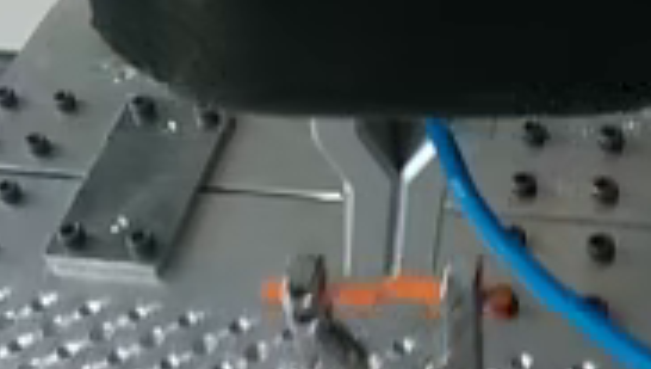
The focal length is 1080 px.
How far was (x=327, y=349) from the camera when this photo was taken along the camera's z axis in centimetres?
18.8

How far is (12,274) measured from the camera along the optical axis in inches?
16.68

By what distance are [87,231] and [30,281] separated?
1.15 inches

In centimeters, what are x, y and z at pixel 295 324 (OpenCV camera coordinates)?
(-0.5, 2.4, 18.6)

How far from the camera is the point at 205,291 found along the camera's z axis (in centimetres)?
40.4

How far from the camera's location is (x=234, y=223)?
42.9 centimetres

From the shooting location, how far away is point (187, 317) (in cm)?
39.8

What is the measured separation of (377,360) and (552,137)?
0.422ft

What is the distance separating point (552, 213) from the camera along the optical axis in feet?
1.35

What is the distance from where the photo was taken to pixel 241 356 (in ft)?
1.24

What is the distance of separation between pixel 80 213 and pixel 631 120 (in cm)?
22.6

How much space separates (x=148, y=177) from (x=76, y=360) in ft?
0.30

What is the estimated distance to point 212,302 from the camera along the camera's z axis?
1.312ft

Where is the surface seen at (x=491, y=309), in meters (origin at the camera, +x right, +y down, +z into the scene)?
(0.058, 0.044, 0.380)

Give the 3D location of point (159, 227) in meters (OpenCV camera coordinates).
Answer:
(-0.065, 0.017, 0.425)

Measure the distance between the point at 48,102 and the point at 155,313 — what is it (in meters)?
0.15

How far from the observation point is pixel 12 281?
421 mm
